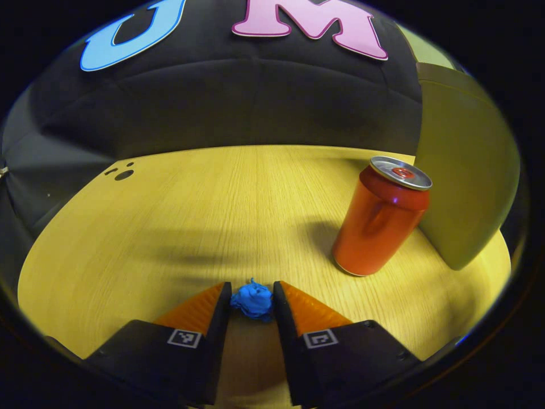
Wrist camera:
Measure the spot at [335, 101] to the spot at [290, 226], straight line. Use cm. Round it. Reply in plain English.
About 35 cm, straight-line.

With the spot at [311, 240] as zero, what's the depth of the spot at [373, 131]? Use cm. Round it. Reply in plain English.
It's 21 cm farther away.

Which is farther out, the spot at [290, 226] or the spot at [369, 245]? Reply in plain English.
The spot at [290, 226] is farther.

The spot at [335, 101] or the spot at [131, 230], which one's closer? Reply in plain English.
That's the spot at [131, 230].

What depth does the camera see the spot at [325, 105] at? Use cm. Round it. Reply in plain English.
35 cm, roughly.

Estimate how far the spot at [369, 245] lies from the spot at [325, 105] in the physical scene. Use cm. Round it. Reply in plain English.
Estimated: 37 cm.

